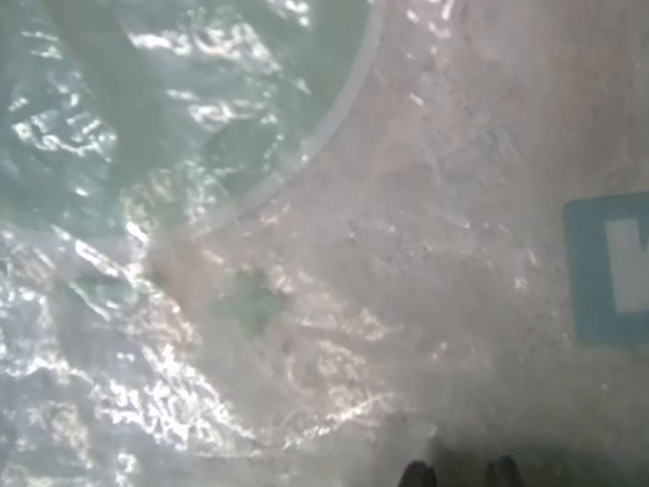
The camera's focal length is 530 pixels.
1. Verify: point (160, 401) has smaller depth from the camera than point (465, 81).
No
2. Verify: point (6, 257) has smaller depth from the camera than point (361, 459).
No
3. Verify: point (89, 410) has smaller depth from the camera than point (473, 131).
No
4. How far is point (415, 322) from where the picture was taken? Roughly is fine. Answer in a sentence.
It's about 101 millimeters away.
5. How far from point (160, 401) is point (6, 257)? Roughly is fine. Tell me briefly.
roughly 44 millimeters
